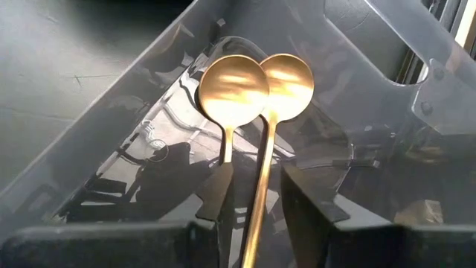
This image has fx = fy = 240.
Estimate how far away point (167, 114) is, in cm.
14.4
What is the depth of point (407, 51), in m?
0.20
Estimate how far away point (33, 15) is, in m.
0.13
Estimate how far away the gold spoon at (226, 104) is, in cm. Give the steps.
Actual span ≈ 3.5 cm
Endpoints: (199, 87), (252, 120)
Span in pixels = √((252 − 199)² + (120 − 87)²) = 62 px
Distance from the camera = focal length × actual span / span in pixels = 240 × 3.5 / 62 = 13.5 cm
